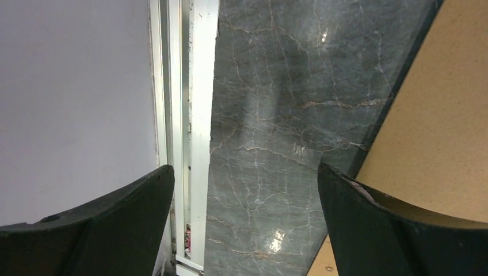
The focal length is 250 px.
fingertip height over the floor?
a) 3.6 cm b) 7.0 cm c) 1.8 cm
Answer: c
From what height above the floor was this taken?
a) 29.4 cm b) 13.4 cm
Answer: b
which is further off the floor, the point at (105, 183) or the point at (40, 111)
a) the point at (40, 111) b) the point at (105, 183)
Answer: a
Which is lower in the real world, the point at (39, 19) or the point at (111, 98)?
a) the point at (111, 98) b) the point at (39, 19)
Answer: a
